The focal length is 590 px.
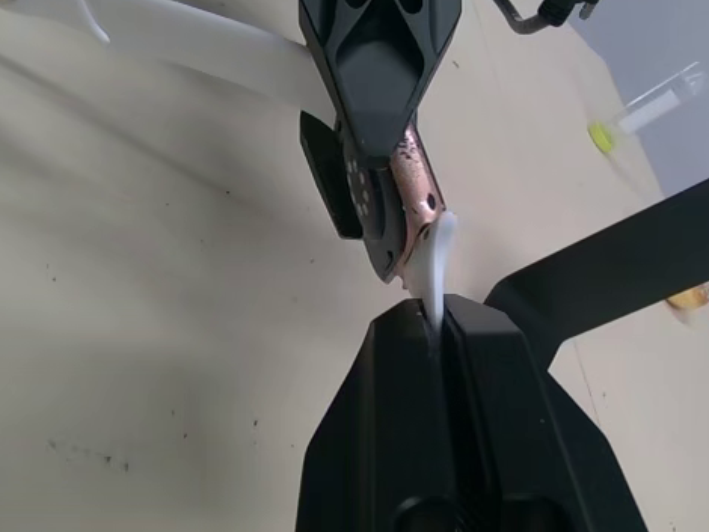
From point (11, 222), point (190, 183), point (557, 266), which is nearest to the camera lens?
point (11, 222)

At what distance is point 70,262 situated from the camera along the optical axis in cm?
14.8

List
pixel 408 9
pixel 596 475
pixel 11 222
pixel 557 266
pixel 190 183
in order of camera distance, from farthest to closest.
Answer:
1. pixel 557 266
2. pixel 190 183
3. pixel 11 222
4. pixel 408 9
5. pixel 596 475

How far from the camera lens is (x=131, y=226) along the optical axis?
0.164 m

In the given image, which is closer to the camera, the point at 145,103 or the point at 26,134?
the point at 26,134

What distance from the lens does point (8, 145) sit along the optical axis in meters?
0.150

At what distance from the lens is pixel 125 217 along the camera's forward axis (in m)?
0.165

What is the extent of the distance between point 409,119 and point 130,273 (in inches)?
3.68

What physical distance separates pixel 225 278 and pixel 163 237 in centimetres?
2.1

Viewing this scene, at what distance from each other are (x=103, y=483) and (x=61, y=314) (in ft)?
0.131

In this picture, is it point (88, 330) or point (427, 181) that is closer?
point (427, 181)

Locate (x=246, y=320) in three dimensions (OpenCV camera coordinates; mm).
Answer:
(-32, 16, 177)

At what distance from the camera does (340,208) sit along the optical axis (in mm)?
164

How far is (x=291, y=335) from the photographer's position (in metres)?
0.187

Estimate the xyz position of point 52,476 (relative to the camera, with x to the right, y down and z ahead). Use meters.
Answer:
(-0.062, 0.043, 0.123)

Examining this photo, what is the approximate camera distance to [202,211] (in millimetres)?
185

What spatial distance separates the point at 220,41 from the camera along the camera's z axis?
0.112 meters

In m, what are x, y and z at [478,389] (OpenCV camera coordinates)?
(0.014, 0.014, 0.067)

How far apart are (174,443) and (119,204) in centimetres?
6.7

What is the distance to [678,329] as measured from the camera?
506 millimetres

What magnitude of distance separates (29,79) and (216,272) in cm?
7.3

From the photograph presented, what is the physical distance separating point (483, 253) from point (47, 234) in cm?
21.9
